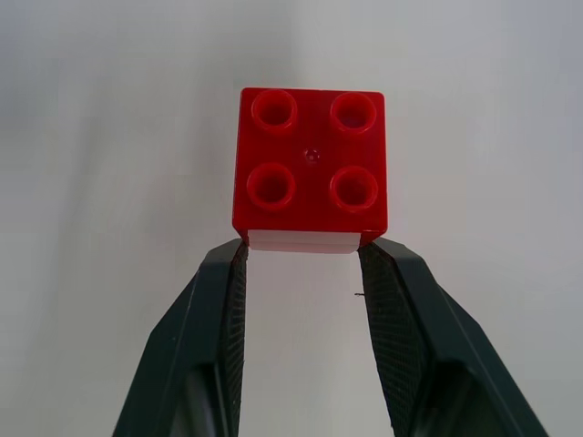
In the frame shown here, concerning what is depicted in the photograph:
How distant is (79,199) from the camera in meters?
0.170

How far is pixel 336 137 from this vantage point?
8.4 cm

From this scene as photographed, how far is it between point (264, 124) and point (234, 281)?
36mm

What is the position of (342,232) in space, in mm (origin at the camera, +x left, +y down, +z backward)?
(-12, 3, -80)

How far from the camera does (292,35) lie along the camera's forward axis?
0.188 metres

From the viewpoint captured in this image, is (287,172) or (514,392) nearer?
(514,392)

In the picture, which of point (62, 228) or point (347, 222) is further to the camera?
point (62, 228)

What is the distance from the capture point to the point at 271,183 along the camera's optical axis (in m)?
0.082

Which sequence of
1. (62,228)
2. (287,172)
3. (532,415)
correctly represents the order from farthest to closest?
1. (62,228)
2. (287,172)
3. (532,415)

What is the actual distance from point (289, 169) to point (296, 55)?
0.122m

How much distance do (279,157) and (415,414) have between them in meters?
0.058

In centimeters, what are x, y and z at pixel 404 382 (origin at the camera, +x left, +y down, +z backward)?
(-2.1, 3.0, -6.5)

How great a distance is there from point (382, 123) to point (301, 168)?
2.2cm

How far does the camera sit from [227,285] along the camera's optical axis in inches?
2.83

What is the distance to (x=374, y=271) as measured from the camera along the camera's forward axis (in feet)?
0.289

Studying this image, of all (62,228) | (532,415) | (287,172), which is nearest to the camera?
(532,415)

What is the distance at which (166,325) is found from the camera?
6.4 cm

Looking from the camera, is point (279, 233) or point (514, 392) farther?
point (279, 233)

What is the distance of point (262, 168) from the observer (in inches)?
3.15

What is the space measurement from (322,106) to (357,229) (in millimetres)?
30

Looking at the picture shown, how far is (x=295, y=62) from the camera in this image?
0.589 ft

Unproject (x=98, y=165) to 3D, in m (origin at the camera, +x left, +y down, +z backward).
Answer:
(0.092, -0.025, -0.175)
